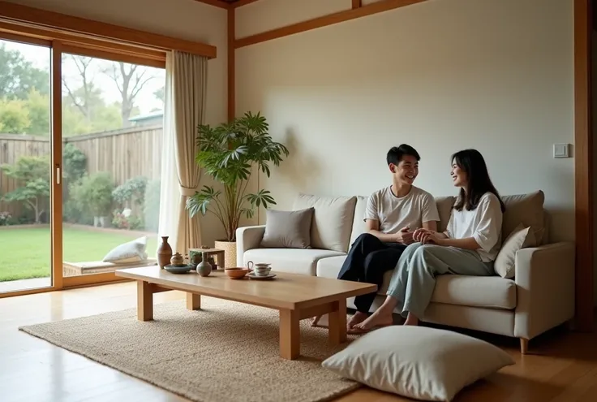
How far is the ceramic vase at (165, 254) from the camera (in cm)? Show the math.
Edges: (163, 236), (163, 268)
Actual span ≈ 22.1 cm
Span in pixels = 268 - 236 = 32 px
Focal length ≈ 570 px
Distance from the camera = focal length × actual span / span in pixels = 570 × 22.1 / 32 = 393.7 cm
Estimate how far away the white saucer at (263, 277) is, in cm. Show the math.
Edges: (245, 275), (276, 276)
Actual span ≈ 18.3 cm
Span in pixels = √((276 - 245)² + (276 - 275)²) = 31 px
Distance from the camera = focal length × actual span / span in pixels = 570 × 18.3 / 31 = 336.5 cm
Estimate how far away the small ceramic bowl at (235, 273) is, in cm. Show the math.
Edges: (224, 270), (249, 270)
Actual span ≈ 14.8 cm
Span in pixels = 249 - 224 = 25 px
Distance from the camera = focal length × actual span / span in pixels = 570 × 14.8 / 25 = 337.4 cm
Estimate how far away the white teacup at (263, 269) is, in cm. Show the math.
Edges: (253, 269), (271, 269)
Actual span ≈ 10.9 cm
Span in pixels = 271 - 253 = 18 px
Distance from the camera = focal length × actual span / span in pixels = 570 × 10.9 / 18 = 345.2 cm
